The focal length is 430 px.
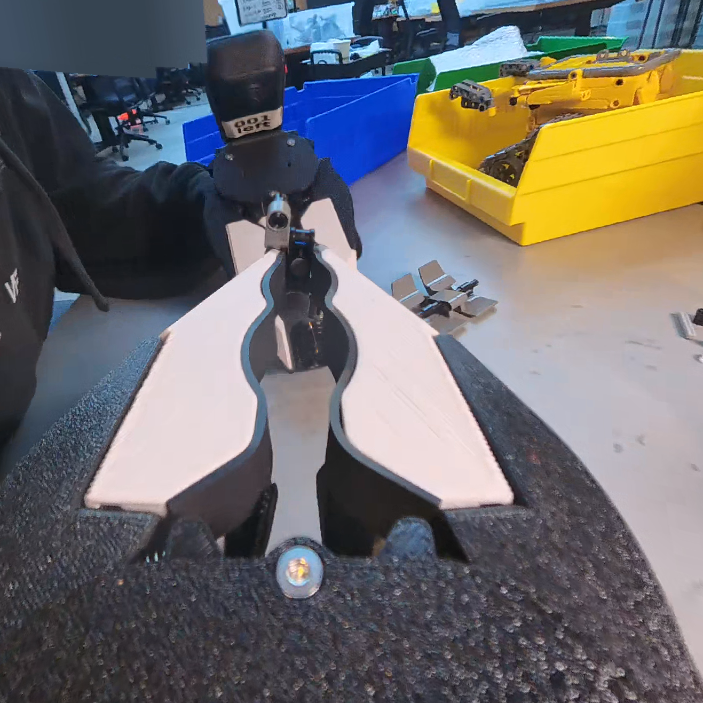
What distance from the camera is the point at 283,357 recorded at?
24.8 cm

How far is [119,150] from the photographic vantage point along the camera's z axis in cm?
373.8

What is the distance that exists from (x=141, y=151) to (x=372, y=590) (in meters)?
4.63

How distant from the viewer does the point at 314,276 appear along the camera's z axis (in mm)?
132

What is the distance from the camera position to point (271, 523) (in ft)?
0.67

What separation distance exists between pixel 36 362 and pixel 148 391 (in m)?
0.29

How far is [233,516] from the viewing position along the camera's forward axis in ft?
0.25

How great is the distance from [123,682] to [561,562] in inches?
2.11

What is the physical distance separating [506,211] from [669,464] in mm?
209

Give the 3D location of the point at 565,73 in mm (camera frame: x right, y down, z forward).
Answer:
(183, -243, 366)

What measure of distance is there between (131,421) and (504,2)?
15.022ft

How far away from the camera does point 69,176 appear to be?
335 millimetres

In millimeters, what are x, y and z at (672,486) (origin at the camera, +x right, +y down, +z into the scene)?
(133, 54, 207)

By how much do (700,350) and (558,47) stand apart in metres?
0.73

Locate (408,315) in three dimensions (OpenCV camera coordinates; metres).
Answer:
(0.013, -0.009, 0.104)

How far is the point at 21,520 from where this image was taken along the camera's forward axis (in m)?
0.06

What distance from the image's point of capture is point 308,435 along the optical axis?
24.0 centimetres

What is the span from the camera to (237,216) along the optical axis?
26.5 cm
